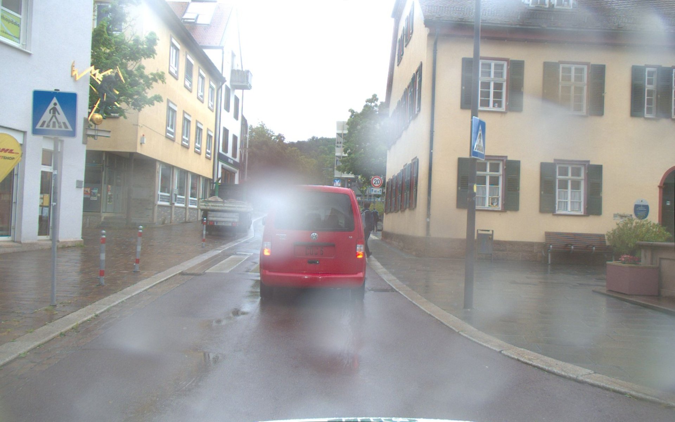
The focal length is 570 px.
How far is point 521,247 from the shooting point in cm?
1799

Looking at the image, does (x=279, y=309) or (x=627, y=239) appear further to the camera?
(x=627, y=239)

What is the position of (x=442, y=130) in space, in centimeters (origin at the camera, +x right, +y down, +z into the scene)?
(319, -235, 1817)

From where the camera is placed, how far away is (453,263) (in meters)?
18.0

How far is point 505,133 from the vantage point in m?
18.2

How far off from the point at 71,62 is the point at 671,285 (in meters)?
15.2

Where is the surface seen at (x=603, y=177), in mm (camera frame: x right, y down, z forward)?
(8344, -933, 18189)

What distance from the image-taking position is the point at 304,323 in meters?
7.59

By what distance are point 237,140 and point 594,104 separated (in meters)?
35.2

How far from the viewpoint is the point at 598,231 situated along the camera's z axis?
1816 centimetres

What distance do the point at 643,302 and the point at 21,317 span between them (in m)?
9.06

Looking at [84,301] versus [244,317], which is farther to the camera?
[84,301]

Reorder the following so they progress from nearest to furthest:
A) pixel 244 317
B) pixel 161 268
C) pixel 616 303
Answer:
pixel 244 317 → pixel 616 303 → pixel 161 268

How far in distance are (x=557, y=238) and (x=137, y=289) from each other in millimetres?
13289

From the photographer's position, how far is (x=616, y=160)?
18.3 m

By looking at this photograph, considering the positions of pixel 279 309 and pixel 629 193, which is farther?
pixel 629 193

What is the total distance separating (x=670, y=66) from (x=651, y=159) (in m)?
2.96

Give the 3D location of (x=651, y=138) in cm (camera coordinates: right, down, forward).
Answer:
(995, -213, 1830)

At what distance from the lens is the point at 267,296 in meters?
8.53

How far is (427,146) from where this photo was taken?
59.5ft

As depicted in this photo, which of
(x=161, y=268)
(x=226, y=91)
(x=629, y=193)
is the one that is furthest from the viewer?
(x=226, y=91)

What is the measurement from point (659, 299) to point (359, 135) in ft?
86.4

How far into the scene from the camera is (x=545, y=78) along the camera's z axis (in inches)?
720
